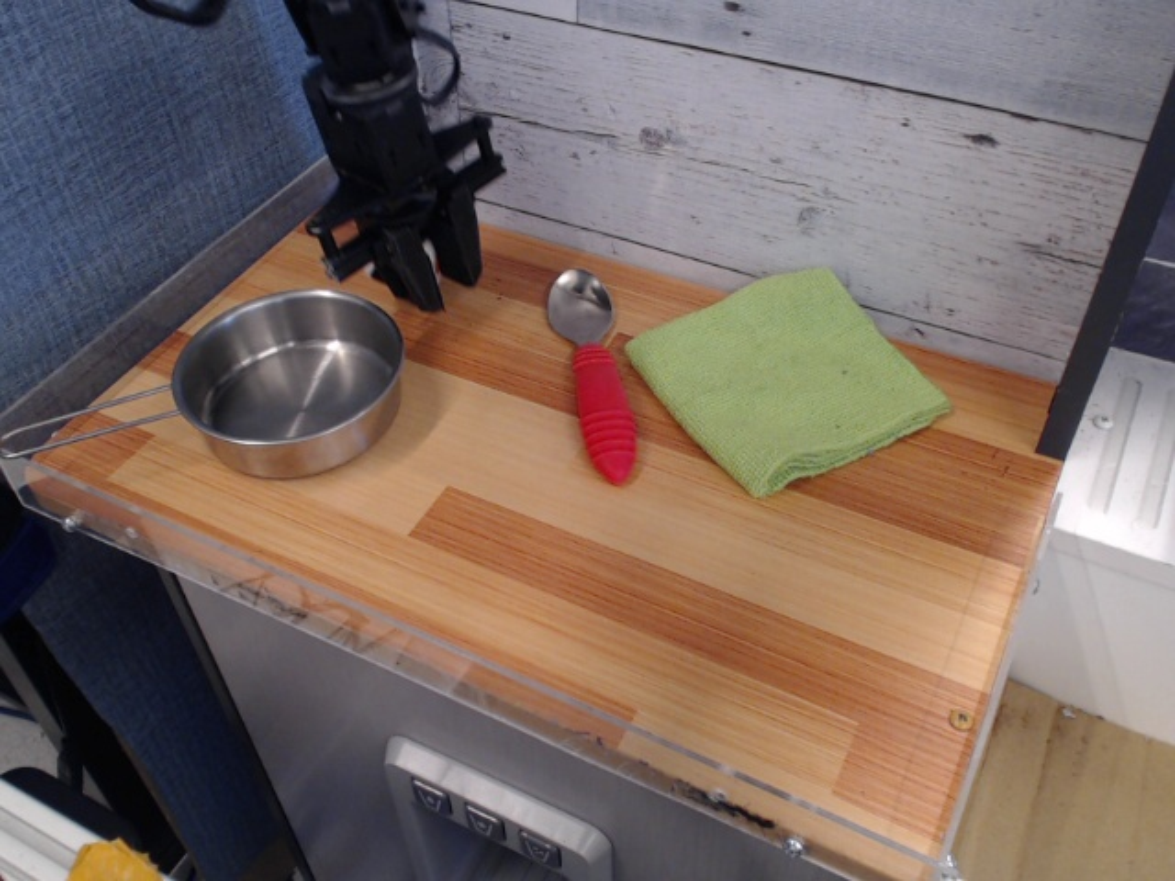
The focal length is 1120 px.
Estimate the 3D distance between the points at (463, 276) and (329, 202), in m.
0.078
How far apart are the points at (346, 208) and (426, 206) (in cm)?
4.2
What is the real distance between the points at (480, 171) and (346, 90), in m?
0.083
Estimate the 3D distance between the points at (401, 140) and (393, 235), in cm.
4.0
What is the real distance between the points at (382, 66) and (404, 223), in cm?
7.0
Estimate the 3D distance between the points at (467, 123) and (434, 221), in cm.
4.7
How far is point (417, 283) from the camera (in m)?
0.502
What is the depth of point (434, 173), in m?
0.502
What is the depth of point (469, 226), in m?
0.510
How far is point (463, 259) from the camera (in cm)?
52.2
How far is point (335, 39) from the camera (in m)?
0.435
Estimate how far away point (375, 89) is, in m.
0.445
